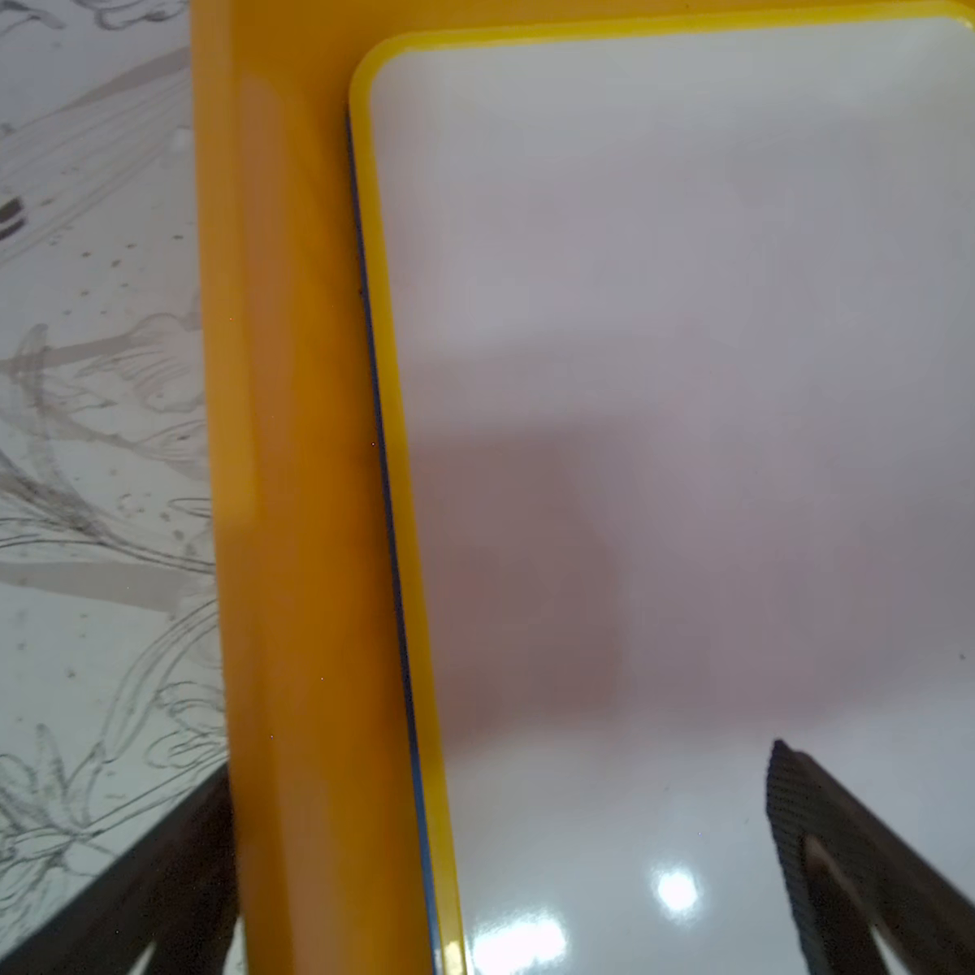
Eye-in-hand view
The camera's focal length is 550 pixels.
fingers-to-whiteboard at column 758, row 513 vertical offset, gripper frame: Up: 0.006 meters.
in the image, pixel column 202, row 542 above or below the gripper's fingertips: Above.
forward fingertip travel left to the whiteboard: 0.080 meters.
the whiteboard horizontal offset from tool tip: Right: 0.072 meters.
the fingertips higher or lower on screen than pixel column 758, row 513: Lower.
